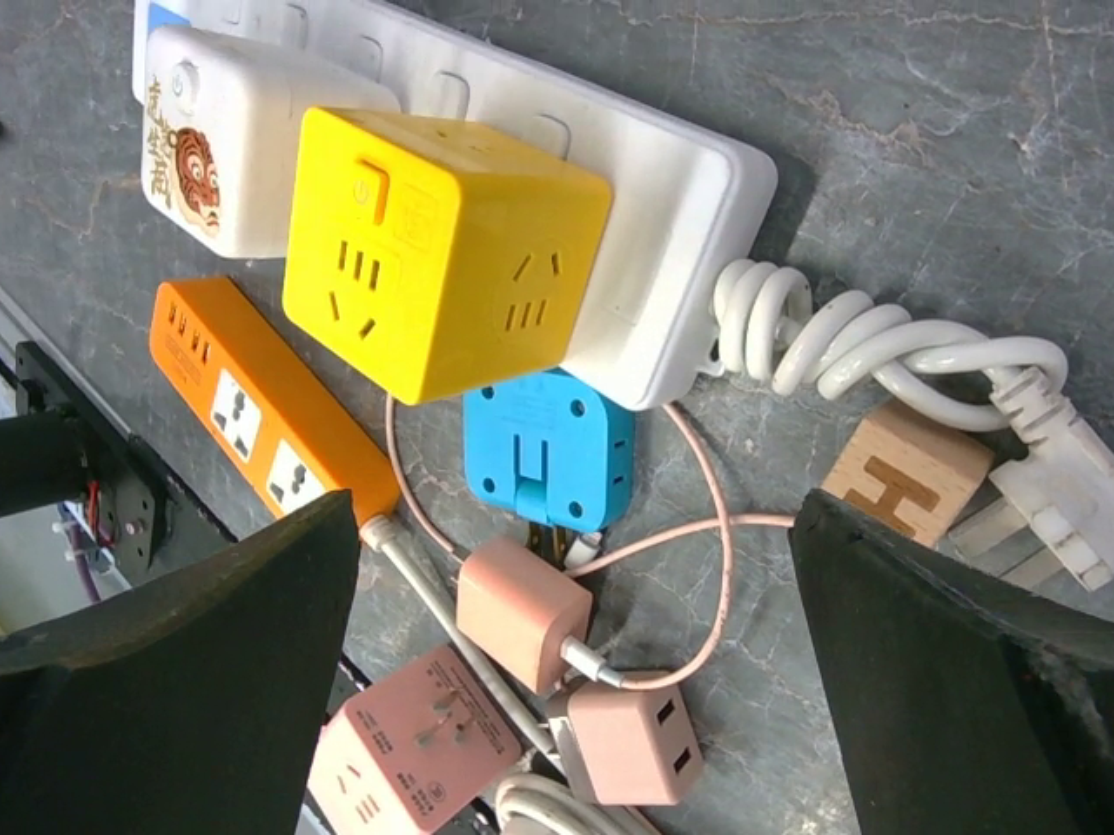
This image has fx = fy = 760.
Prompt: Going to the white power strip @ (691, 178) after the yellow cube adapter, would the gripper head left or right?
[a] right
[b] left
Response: [a] right

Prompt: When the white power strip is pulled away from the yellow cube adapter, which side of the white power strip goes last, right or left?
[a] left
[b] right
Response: [a] left

